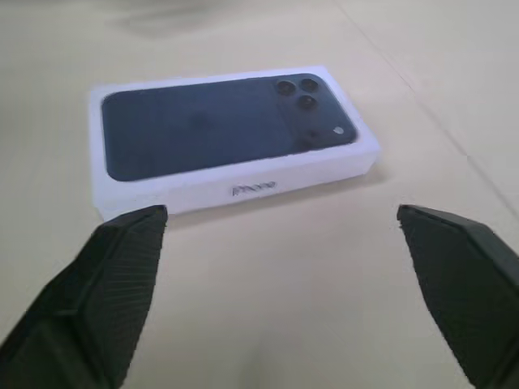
1. Suppose the image is mirrored so that its left and right trade places. Is the phone at (163, 131) then on the right or left side?
1. left
2. right
2. right
2. Viewed in portrait after a clockwise quarter-turn, does the phone at (163, 131) lie toward the top or bottom?
1. bottom
2. top
2. top
